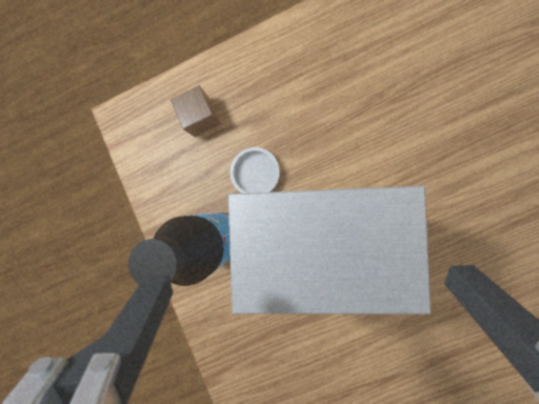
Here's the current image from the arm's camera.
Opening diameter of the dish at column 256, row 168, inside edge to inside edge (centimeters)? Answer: 5 cm.
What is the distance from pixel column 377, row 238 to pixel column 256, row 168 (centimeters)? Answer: 19 cm.
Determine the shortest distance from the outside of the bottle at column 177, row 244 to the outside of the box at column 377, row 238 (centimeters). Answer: 2 cm.
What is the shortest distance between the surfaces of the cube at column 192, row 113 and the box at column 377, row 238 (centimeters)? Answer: 10 cm.
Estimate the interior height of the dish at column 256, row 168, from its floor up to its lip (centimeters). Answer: 1 cm.
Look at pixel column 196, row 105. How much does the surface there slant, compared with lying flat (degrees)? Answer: 0 degrees.
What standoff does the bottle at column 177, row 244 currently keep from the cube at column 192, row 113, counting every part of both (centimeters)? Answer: 9 cm.
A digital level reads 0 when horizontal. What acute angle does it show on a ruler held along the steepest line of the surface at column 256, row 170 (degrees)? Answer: 0 degrees.
